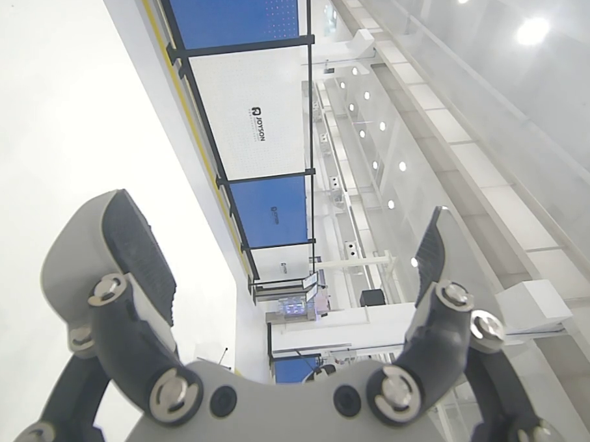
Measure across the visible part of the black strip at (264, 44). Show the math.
True span ≈ 107.1 cm
Edges: (175, 55), (314, 39)
Span in pixels = √((314 - 175)² + (55 - 39)²) = 140 px
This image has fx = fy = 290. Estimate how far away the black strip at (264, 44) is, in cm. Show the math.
Depth = focal length · true span / span in pixels = 290 · 107.1 / 140 = 221.8 cm
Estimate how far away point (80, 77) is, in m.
0.315
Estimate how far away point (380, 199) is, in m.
6.102
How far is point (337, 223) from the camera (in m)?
5.783
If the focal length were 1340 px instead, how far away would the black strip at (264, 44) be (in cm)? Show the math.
Depth = focal length · true span / span in pixels = 1340 · 107.1 / 140 = 1025.1 cm
